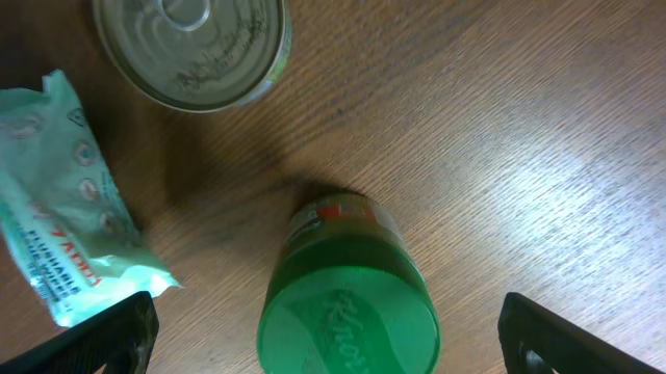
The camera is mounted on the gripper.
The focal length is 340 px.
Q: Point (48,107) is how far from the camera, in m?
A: Close to 0.146 m.
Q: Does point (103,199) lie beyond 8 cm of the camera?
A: yes
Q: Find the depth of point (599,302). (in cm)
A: Looks like 21.1 cm.
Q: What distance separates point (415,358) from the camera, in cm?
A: I'd say 12.0 cm.
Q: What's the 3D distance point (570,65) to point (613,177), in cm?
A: Around 6.9 cm.
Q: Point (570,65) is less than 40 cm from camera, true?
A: yes
